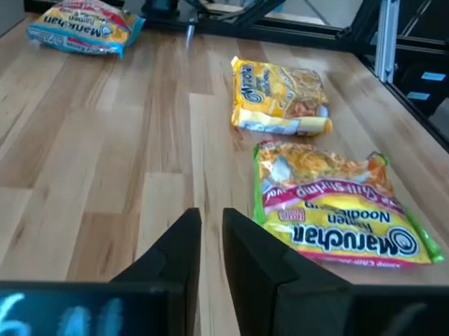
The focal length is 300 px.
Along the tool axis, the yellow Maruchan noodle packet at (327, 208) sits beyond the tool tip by 0.108 m.
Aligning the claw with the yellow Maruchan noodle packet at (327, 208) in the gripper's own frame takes 0.095 m to the right and 0.049 m down.
